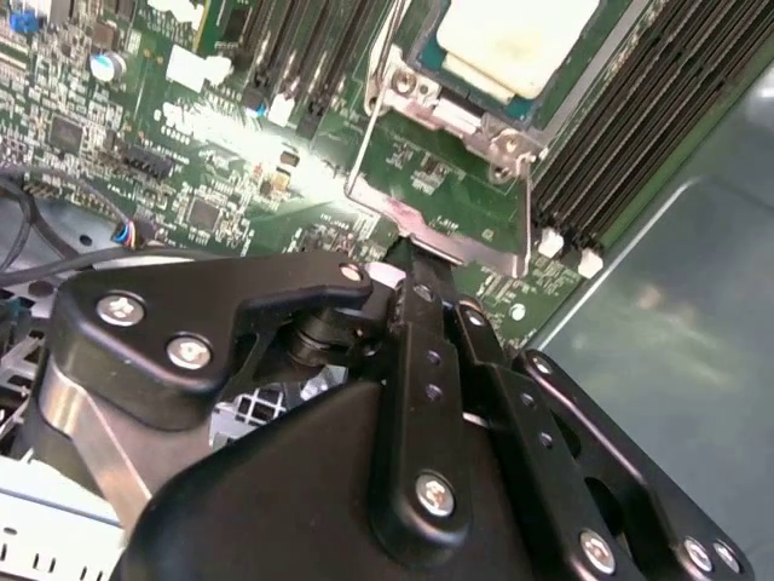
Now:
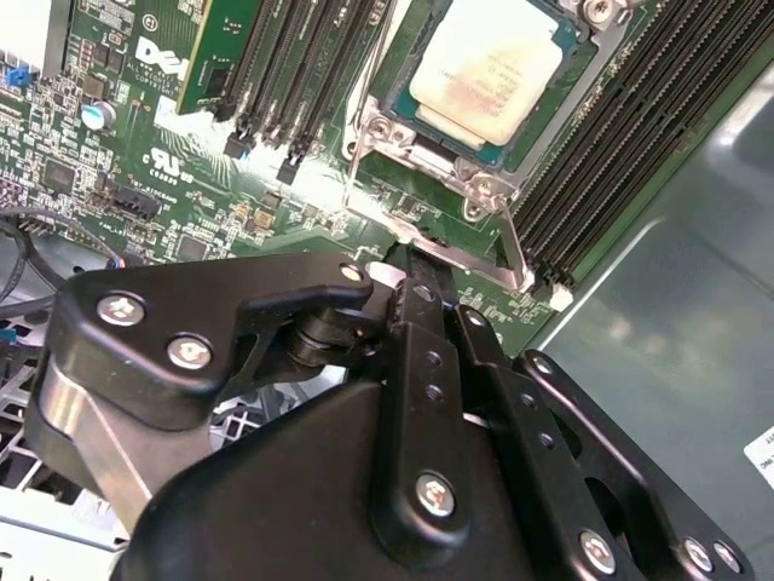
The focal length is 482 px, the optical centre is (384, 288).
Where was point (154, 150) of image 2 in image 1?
[166, 106]
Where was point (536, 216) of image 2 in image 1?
[564, 178]
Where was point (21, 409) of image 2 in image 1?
[26, 383]
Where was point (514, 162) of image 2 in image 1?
[543, 119]
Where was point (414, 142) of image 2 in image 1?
[439, 96]
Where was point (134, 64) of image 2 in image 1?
[146, 11]
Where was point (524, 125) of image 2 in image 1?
[555, 78]
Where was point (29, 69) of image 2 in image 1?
[35, 14]
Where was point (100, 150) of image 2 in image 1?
[110, 106]
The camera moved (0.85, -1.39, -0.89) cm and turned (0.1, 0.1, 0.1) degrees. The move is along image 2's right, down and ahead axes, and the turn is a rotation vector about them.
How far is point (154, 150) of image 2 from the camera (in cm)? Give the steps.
In image 1: (166, 106)
Lens distortion: small
With the camera's turn undone = (166, 106) rotated by (-0.1, -0.1, -0.1) degrees = (165, 107)
Disparity in y = 107 - 150 = -43 px
Pixels from centre = 107 - 288 = -181 px
Depth = (focal length · move down - pixels from centre · move ahead) / disparity = (482 · (-1.39) - (-181) · (-0.89)) / (-43) = (-669.98 - 161.09) / (-43) = -831.07 / (-43) = 19.3 cm
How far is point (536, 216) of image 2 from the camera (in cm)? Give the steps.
In image 1: (564, 178)
Lens distortion: small
With the camera's turn undone = (564, 178) rotated by (-0.1, -0.1, -0.1) degrees = (563, 179)
Disparity in y = 179 - 216 = -37 px
Pixels from centre = 179 - 288 = -109 px
Depth = (focal length · move down - pixels from centre · move ahead) / disparity = (482 · (-1.39) - (-109) · (-0.89)) / (-37) = (-669.98 - 97.01) / (-37) = -766.99 / (-37) = 20.7 cm
